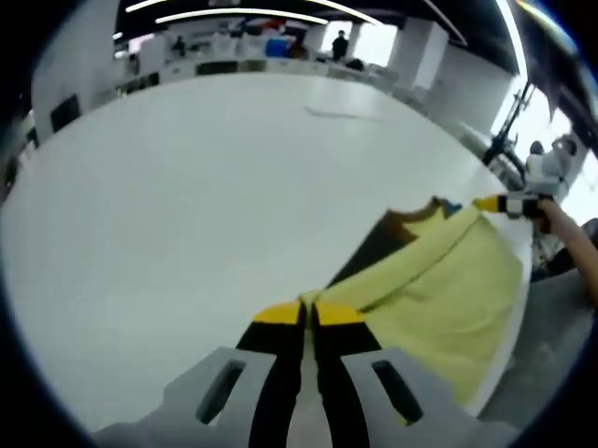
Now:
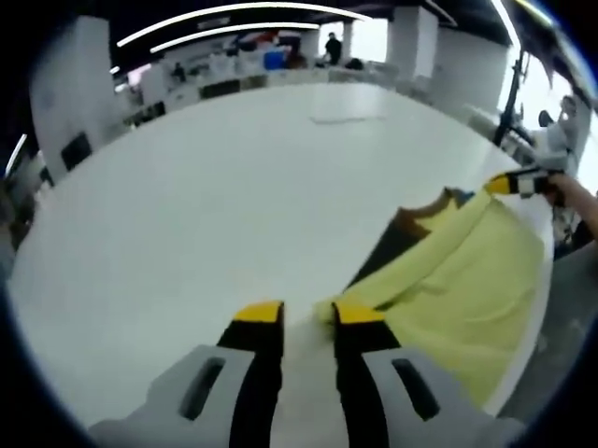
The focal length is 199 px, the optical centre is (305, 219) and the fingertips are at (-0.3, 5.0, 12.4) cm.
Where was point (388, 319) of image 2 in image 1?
[368, 321]
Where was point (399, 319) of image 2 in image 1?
[380, 322]
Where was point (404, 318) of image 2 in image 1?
[385, 321]
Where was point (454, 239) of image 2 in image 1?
[439, 248]
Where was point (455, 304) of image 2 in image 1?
[437, 313]
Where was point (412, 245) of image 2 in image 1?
[398, 249]
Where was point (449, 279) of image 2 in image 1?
[432, 288]
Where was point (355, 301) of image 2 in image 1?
[338, 301]
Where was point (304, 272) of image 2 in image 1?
[286, 262]
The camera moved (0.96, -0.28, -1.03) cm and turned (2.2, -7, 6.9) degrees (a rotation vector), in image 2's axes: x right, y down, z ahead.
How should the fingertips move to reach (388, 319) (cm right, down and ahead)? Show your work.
Match in image 1: (368, 321)
Lens distortion: large, but it has little effect on this depth
With the camera's turn undone = (368, 321) rotated by (-2.2, 7, -6.9) degrees = (411, 326)
Parallax in x = 411 - 388 = 23 px
Pixels from centre = 411 - 305 = 106 px
Depth = (focal length × move right - pixels from centre × move ahead) / parallax = (199 × 0.96 - 106 × (-1.03)) / 23 = (191.04 - (-109.18)) / 23 = 300.22 / 23 = 13.1 cm
Right of the camera ≈ 6.3 cm
Down from the camera ≈ 7.8 cm
From the fingertips = (right, down, depth) - fingertips = (6.3, 7.8, 13.1) - (-0.3, 5.0, 12.4) = (6.6, 2.8, 0.7) cm
Between the fingers? no
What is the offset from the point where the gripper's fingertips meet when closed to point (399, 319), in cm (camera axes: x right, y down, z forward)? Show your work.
Match in image 1: (380, 322)
Lens distortion: too large to triangulate
Depth by eye ≈ 13.0 cm
Right of the camera ≈ 7.4 cm
Down from the camera ≈ 7.9 cm
From the fingertips = (right, down, depth) - fingertips = (7.4, 7.9, 13.0) - (-0.3, 5.0, 12.4) = (7.7, 2.9, 0.6) cm
Between the fingers? no
